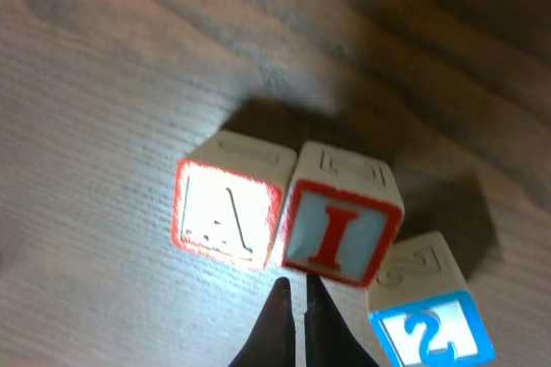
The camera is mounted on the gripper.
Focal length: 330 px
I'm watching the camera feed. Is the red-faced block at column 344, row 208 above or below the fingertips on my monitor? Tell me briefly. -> The red-faced block at column 344, row 208 appears above the fingertips in the 2D image.
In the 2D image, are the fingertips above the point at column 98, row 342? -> yes
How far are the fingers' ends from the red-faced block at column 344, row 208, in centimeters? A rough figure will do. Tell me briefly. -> approx 3 cm
